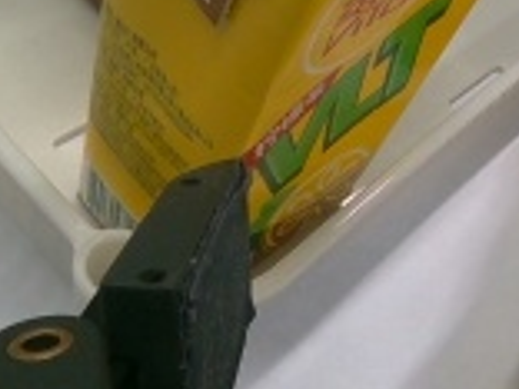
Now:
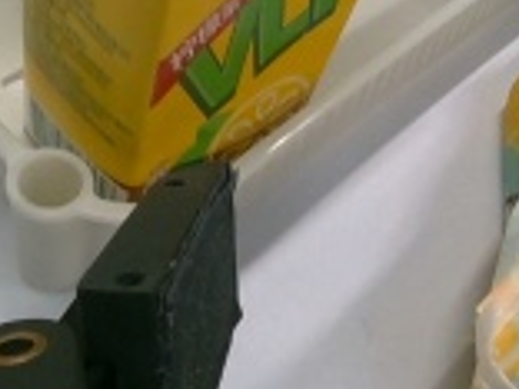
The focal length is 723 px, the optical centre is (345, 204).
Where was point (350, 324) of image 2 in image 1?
out of view
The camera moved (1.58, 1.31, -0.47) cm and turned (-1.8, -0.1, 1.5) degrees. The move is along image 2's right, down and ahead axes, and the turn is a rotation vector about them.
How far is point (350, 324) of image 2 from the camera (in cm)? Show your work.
Same point in image 1: out of view, so can't triangulate
Depth by eye: about 19.2 cm
